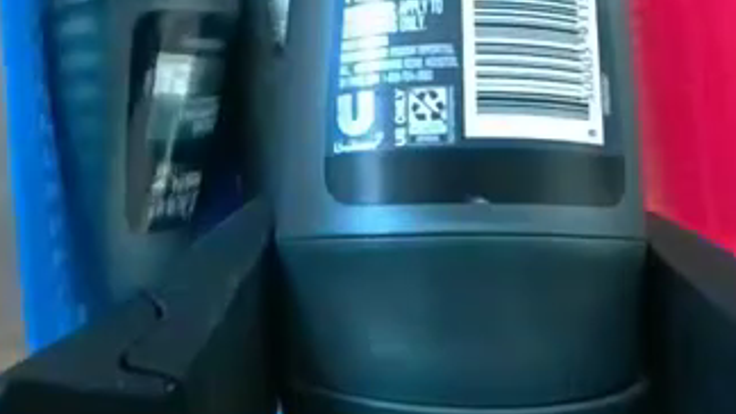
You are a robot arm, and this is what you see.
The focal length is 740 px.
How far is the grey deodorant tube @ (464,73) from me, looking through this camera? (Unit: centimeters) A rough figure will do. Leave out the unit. 8
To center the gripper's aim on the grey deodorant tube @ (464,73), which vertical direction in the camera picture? up
